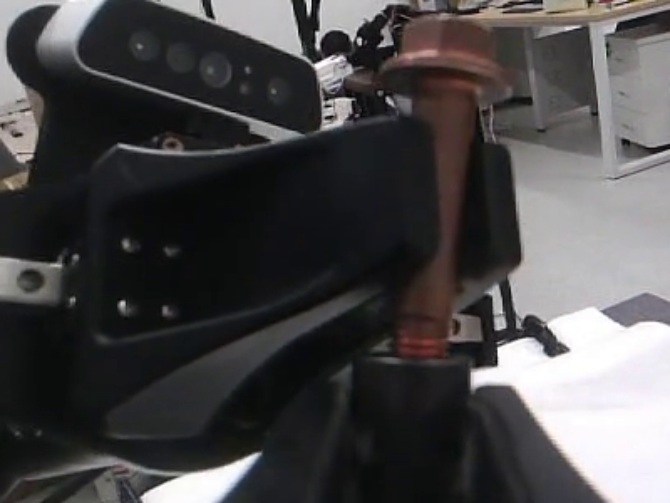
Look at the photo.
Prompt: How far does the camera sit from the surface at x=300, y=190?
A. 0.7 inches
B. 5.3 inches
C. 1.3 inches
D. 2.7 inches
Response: B.

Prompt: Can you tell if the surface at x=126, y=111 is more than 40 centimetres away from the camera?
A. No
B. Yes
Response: A.

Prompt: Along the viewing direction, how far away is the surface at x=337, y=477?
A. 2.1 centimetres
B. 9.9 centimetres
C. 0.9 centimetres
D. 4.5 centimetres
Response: B.

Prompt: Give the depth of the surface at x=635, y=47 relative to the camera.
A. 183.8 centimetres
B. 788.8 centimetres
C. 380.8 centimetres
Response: C.

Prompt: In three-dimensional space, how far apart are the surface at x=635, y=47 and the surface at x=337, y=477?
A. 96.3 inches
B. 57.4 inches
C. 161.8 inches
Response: C.

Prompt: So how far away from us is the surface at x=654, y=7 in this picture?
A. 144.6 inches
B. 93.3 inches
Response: A.

